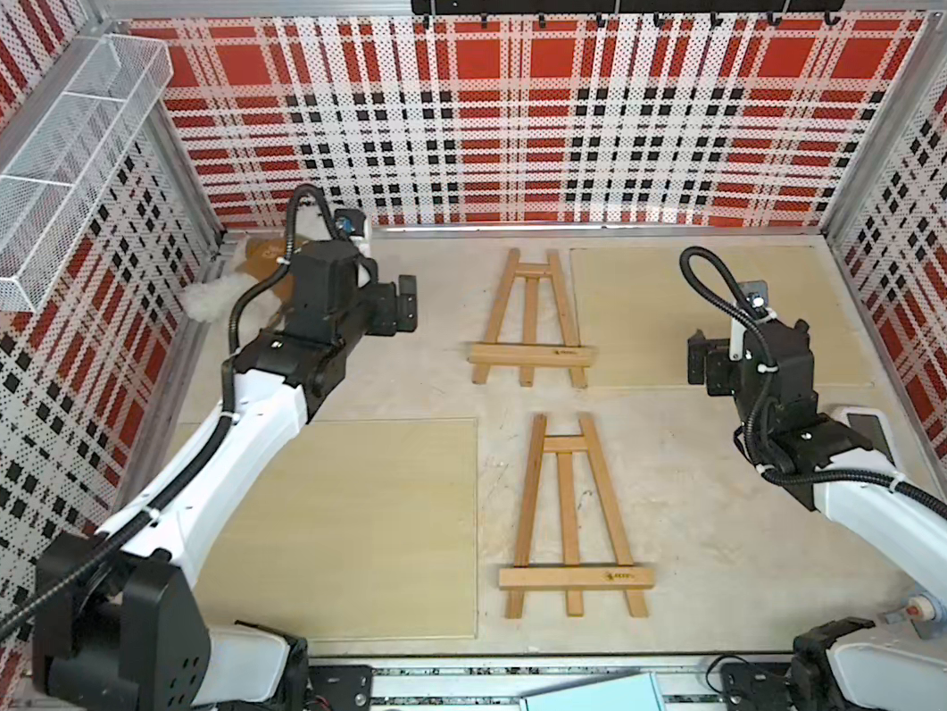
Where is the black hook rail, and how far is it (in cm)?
(658, 3), 90.1 cm
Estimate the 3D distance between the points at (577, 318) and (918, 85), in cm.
63.3
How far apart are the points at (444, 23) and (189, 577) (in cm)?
80.0
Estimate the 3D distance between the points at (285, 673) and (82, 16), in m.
0.883
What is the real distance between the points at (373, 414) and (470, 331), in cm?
21.1
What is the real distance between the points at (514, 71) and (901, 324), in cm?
76.0
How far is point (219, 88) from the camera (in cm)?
104.0
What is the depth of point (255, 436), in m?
0.516
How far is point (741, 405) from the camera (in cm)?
70.0
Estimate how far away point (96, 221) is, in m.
0.931
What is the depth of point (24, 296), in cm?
63.5
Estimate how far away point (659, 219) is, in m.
1.282
